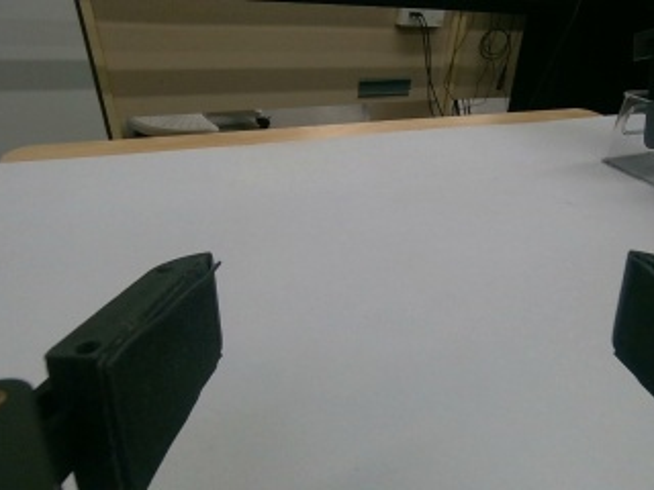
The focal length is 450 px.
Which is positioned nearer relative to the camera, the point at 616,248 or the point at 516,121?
the point at 616,248

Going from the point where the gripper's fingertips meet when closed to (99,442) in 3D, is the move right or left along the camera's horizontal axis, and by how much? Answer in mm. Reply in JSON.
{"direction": "left", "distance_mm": 51}

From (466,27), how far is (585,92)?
48.4 centimetres

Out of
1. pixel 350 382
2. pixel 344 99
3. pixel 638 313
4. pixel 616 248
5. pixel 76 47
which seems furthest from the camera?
pixel 344 99

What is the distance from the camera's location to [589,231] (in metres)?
0.33

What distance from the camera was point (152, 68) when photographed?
132.7 cm

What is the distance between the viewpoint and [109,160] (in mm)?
399

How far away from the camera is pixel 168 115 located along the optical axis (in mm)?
1416

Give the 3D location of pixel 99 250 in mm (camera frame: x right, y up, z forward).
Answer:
(-139, -3, 287)

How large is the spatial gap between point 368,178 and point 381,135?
0.375 feet

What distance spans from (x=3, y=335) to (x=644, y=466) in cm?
29.3

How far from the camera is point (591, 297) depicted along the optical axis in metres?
0.26

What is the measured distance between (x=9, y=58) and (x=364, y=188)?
4.003ft

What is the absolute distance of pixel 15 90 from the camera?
1.22m

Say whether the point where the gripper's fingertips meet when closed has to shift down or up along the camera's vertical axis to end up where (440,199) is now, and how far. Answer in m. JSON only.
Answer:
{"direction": "up", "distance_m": 0.046}

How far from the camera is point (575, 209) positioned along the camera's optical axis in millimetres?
357

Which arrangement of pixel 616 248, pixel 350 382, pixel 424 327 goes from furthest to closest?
pixel 616 248
pixel 424 327
pixel 350 382

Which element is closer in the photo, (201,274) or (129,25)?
(201,274)

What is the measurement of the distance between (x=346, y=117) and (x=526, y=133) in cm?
117.0

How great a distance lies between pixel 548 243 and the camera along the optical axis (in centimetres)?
30.8

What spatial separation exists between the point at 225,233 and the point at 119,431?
9.83 inches

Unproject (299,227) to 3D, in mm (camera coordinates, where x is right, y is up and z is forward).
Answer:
(-19, 12, 318)

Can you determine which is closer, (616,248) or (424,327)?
(424,327)

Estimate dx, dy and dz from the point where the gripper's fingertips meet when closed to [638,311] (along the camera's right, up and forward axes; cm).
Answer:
(4.1, -0.6, -3.0)

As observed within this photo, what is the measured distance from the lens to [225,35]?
1338 millimetres

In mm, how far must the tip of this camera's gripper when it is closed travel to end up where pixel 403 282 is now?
158

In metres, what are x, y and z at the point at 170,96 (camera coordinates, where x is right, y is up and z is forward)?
(-0.469, 0.449, 1.390)
